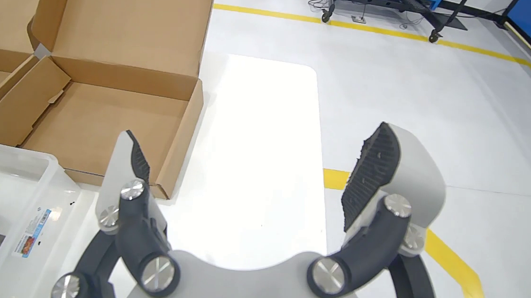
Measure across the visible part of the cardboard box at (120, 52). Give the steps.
Actual span ≈ 32.6 cm
Endpoints: (31, 21), (199, 80)
Apparent span = √((199 − 31)² + (80 − 21)²) = 178 px
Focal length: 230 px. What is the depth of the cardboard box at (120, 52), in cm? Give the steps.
Distance from the camera = focal length × actual span / apparent span = 230 × 32.6 / 178 = 42.1 cm
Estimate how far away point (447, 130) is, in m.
1.27
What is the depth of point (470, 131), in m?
1.28
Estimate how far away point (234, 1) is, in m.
2.10
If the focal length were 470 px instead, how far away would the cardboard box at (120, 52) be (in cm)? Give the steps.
Distance from the camera = focal length × actual span / apparent span = 470 × 32.6 / 178 = 86.1 cm
